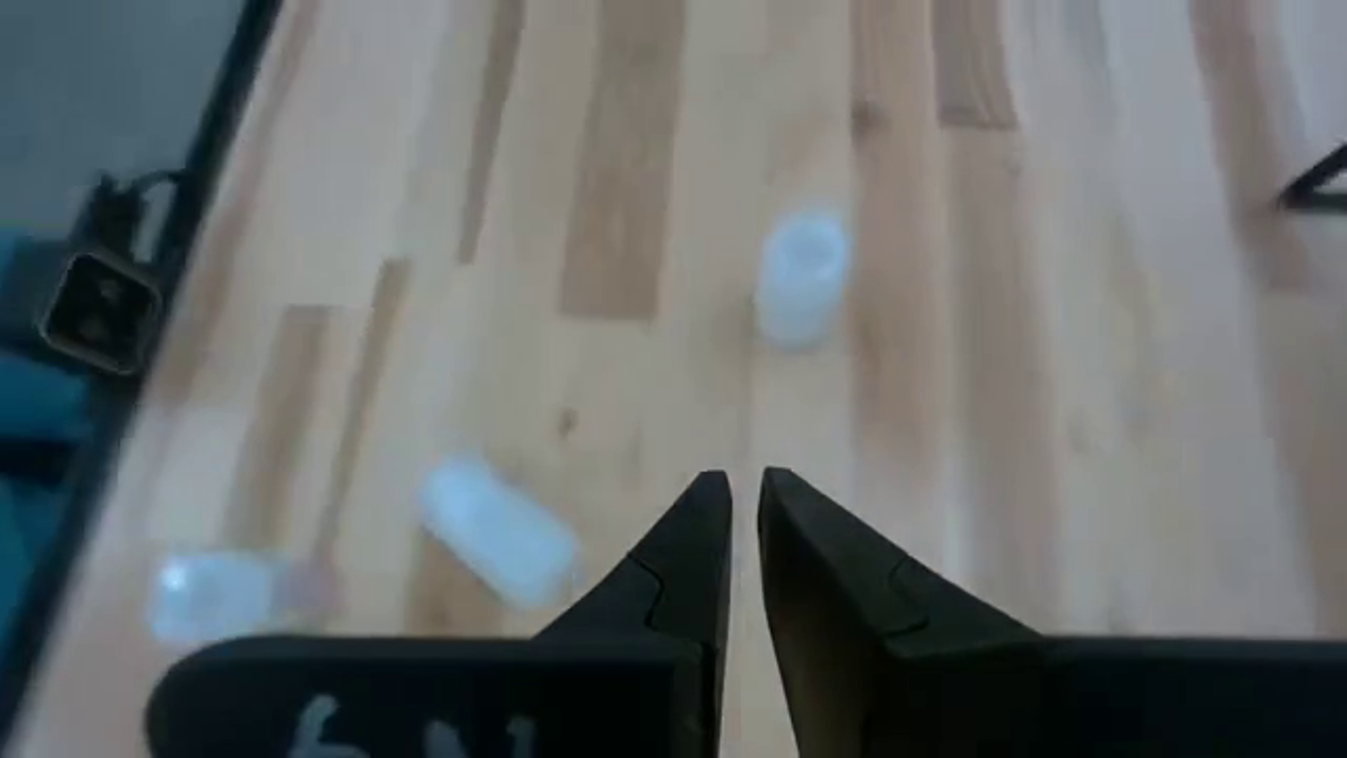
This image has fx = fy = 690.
Question: Estimate the white bottle at (508, 537)'s real width, not how big it looks in the image. Answer in millimeters. Tell me briefly.
Answer: Around 33 mm across.

Question: Give me the direct distance from the white bottle at (508, 537) to the small bottle at (807, 255). Answer in millimeters. Tell me briefly.
Answer: 152 mm or so.

Question: how big is the white bottle at (508, 537) lengthwise
Answer in millimeters. Tell me briefly.
Answer: 69 mm end to end.

Question: Give me the depth of the white bottle at (508, 537). Answer in millimeters. Answer in a sentence.
Answer: I'd say 253 mm.

